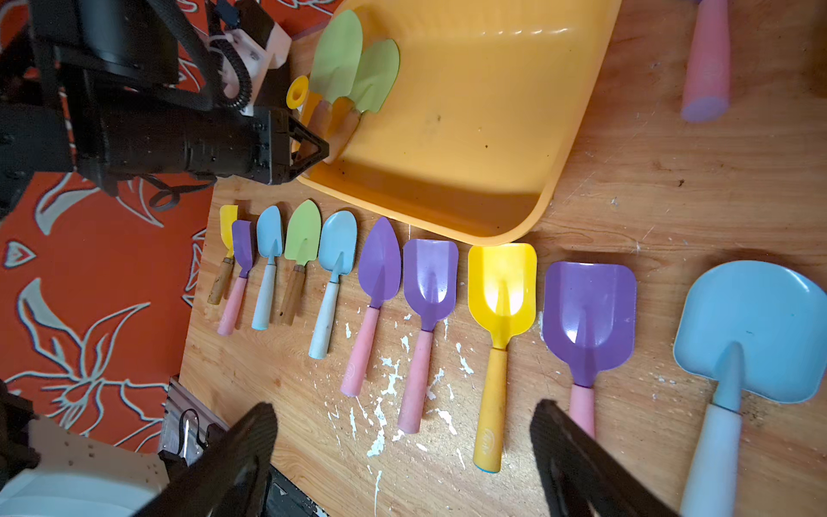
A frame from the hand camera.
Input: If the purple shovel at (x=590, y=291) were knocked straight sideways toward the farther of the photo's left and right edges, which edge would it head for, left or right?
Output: Left
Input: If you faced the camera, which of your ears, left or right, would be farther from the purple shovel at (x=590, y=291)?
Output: Right
